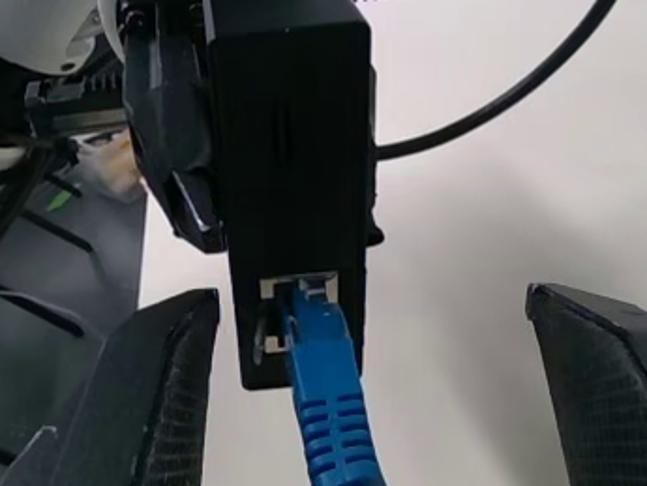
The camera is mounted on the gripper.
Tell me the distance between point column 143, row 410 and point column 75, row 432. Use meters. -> Close to 0.007 meters.
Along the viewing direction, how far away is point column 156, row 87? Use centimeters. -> The camera is 13.8 centimeters from point column 156, row 87.
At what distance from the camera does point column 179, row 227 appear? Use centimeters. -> Its depth is about 13.0 centimeters.
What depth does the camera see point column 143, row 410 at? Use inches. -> Close to 2.7 inches.
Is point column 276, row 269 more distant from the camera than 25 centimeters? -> No
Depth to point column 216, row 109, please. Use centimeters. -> Point column 216, row 109 sits about 10.8 centimeters away.
